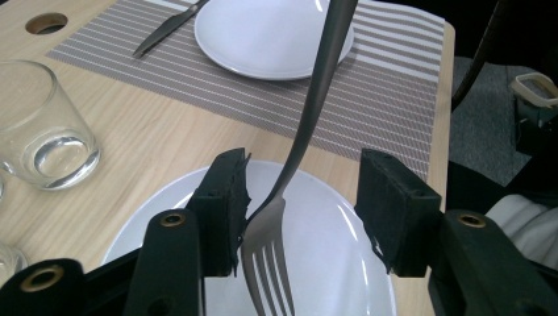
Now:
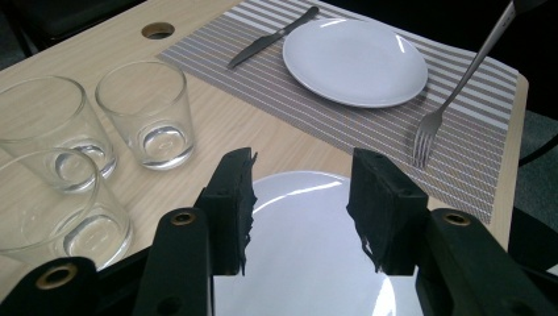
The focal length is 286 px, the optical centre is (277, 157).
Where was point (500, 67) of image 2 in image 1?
[425, 17]
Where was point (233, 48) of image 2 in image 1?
[139, 33]
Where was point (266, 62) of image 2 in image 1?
[179, 45]
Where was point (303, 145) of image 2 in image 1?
[226, 132]
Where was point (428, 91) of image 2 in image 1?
[357, 52]
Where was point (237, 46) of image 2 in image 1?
[144, 31]
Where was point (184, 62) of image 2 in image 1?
[82, 57]
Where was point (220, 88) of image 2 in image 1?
[127, 82]
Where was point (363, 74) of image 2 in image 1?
[287, 43]
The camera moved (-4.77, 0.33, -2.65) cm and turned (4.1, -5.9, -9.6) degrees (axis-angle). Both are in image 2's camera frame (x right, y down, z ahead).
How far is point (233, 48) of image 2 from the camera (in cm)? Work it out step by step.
Match in image 1: (139, 33)
Lens distortion: small
With the camera's turn undone = (139, 33) rotated by (-4.1, 5.9, 9.6) degrees = (196, 43)
Shift in x = 196 − 233 = -37 px
Pixels from centre = 196 − 277 = -81 px
Depth = (focal length × move right − pixels from centre × move ahead) / shift = (286 × (-4.77) − (-81) × (-2.65)) / (-37) = (-1364.22 − 214.65) / (-37) = -1578.87 / (-37) = 42.7 cm
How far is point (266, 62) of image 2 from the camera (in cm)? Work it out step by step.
Match in image 1: (179, 45)
Lens distortion: small
With the camera's turn undone = (179, 45) rotated by (-4.1, 5.9, 9.6) degrees = (230, 59)
Shift in x = 230 − 266 = -36 px
Pixels from centre = 230 − 277 = -47 px
Depth = (focal length × move right − pixels from centre × move ahead) / shift = (286 × (-4.77) − (-47) × (-2.65)) / (-36) = (-1364.22 − 124.55) / (-36) = -1488.77 / (-36) = 41.4 cm
